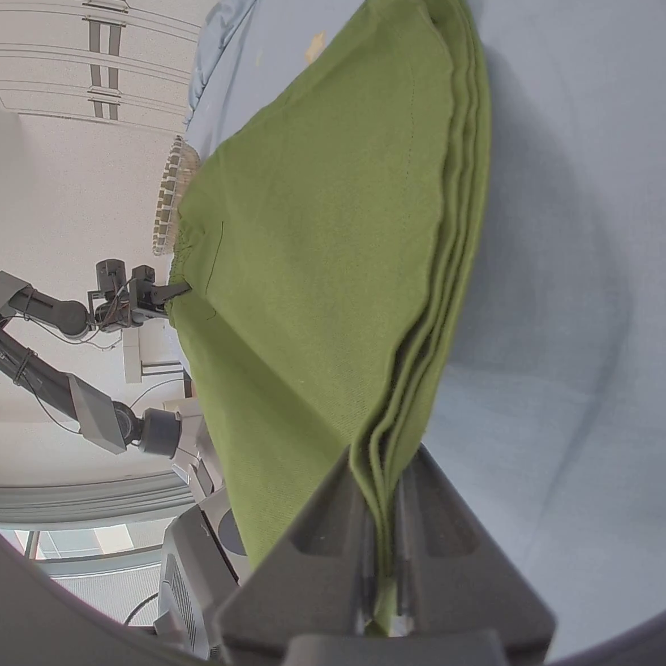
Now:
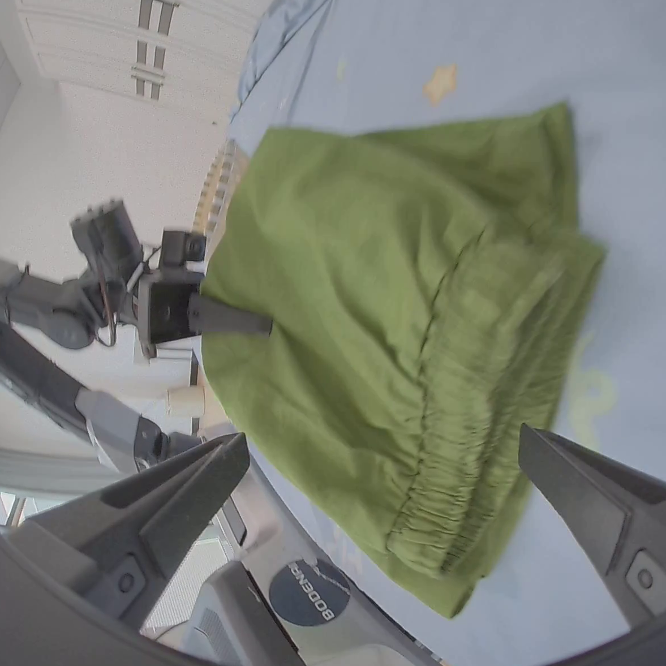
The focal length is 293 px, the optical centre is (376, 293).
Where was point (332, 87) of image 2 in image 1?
[252, 75]
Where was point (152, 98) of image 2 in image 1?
[111, 118]
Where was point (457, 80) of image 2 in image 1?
[323, 42]
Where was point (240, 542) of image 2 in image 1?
[207, 494]
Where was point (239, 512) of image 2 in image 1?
[207, 471]
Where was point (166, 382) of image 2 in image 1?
[161, 397]
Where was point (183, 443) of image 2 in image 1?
[159, 419]
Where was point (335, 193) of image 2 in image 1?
moved
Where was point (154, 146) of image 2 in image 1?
[118, 165]
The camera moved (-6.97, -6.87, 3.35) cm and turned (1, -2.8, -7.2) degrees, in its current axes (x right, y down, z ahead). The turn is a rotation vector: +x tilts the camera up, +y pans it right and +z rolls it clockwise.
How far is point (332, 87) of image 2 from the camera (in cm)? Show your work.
Same point in image 1: (252, 75)
Lens distortion: too large to triangulate
Depth ≈ 34.8 cm
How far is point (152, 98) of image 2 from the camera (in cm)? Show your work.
Same point in image 1: (111, 118)
Lens distortion: too large to triangulate
Depth ≈ 161.9 cm
